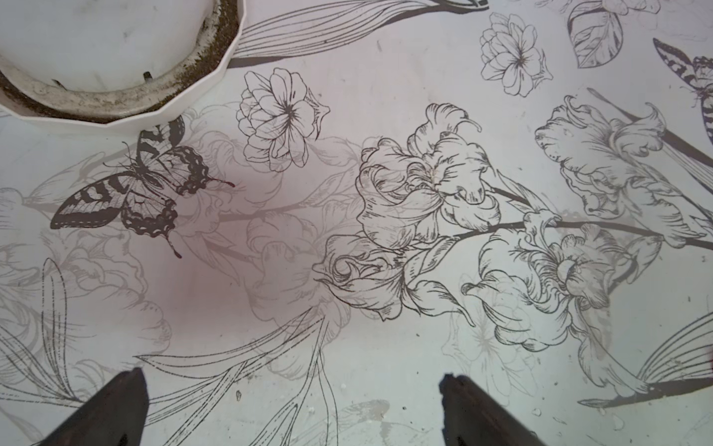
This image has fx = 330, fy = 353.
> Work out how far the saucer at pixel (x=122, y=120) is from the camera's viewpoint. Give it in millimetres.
approx. 153 mm
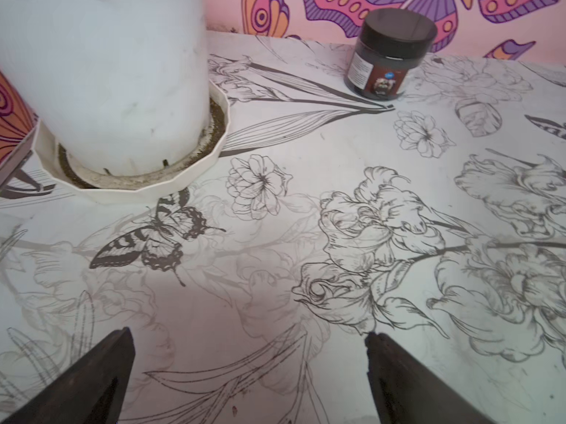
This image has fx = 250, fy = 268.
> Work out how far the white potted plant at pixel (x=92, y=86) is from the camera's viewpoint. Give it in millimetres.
approx. 124 mm
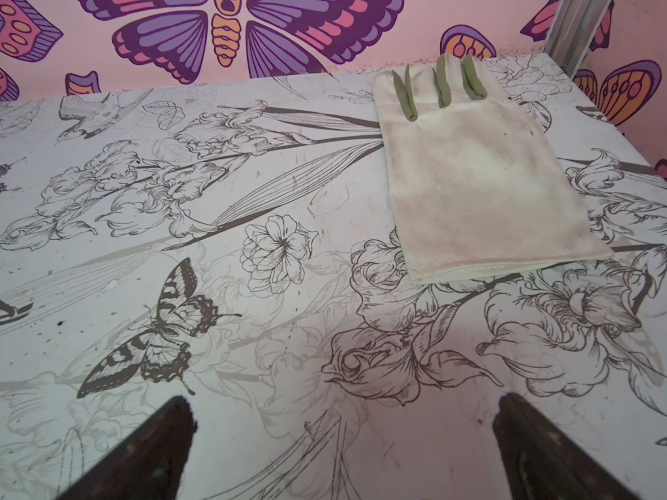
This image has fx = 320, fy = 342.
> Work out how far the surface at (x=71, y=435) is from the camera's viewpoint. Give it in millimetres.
approx. 174 mm
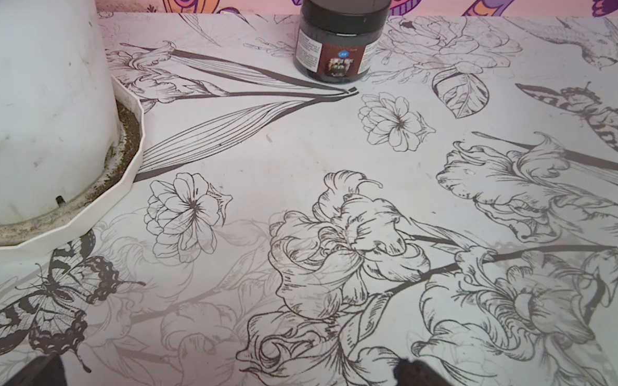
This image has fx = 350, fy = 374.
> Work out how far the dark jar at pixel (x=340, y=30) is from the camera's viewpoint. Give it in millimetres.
approx. 281 mm
